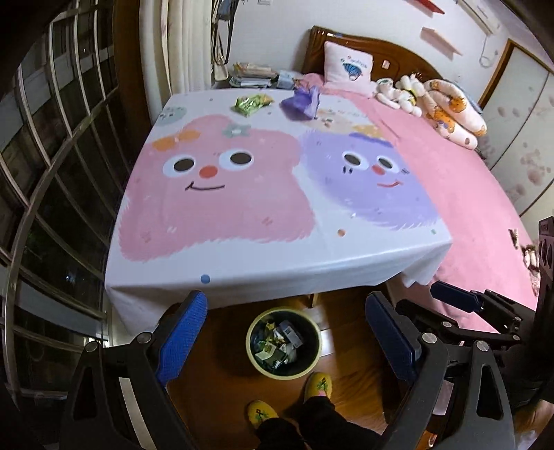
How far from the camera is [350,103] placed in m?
0.702

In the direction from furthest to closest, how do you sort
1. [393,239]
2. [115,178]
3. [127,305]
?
[115,178], [393,239], [127,305]

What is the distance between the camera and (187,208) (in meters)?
0.319

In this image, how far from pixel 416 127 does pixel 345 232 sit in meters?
1.375

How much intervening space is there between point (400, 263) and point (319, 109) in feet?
1.739

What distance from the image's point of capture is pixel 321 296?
0.977 m

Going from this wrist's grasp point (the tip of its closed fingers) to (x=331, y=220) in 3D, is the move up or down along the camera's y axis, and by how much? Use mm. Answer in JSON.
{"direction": "up", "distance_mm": 59}

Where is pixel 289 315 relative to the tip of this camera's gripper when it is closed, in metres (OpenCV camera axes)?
(0.014, 0.255, 0.601)

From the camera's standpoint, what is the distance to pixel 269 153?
16.67 inches

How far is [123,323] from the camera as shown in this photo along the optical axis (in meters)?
0.293

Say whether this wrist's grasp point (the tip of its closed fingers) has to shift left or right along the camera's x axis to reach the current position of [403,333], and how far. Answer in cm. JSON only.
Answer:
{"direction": "right", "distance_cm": 4.9}

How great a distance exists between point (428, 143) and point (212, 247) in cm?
141.3

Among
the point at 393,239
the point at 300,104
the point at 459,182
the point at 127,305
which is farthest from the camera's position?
the point at 459,182

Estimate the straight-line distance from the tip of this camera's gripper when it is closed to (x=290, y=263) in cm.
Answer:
17.0

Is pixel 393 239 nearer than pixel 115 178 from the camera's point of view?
Yes

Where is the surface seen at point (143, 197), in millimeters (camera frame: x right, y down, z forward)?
(-254, -67, 315)

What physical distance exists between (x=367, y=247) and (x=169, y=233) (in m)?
0.318

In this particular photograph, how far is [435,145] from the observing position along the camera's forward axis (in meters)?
1.078

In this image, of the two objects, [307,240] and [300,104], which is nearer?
[307,240]

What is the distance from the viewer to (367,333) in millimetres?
908

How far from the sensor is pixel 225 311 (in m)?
0.860

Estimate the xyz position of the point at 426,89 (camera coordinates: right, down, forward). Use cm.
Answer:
(127.5, -132.3, 127.4)

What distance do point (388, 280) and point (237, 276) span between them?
2.190ft

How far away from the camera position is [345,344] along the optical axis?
86.6 centimetres

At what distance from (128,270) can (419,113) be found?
6.608ft

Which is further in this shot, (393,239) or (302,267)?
(393,239)

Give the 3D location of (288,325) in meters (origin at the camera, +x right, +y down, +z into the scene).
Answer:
(0.010, 0.345, 0.759)
